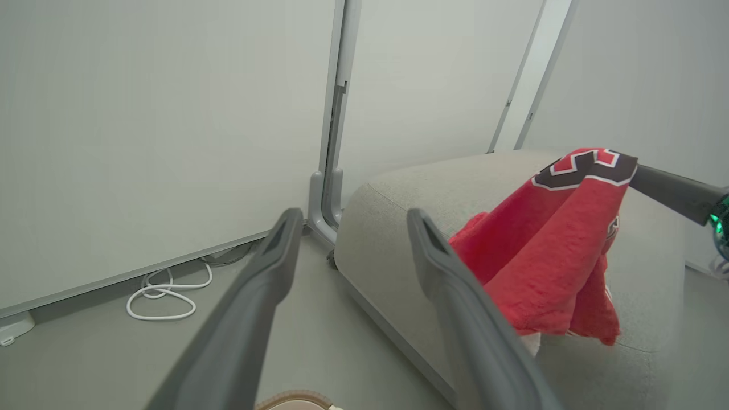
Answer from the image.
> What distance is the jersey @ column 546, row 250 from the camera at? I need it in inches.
The depth is 7.4 in.
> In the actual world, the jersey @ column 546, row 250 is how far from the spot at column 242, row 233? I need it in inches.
Looks like 28.3 in.
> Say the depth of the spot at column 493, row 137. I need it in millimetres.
Its depth is about 1523 mm.
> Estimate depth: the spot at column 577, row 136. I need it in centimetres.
Roughly 122.3 cm from the viewpoint.
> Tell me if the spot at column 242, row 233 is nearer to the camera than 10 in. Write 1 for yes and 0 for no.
0
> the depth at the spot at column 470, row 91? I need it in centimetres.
Estimated at 116.8 cm.
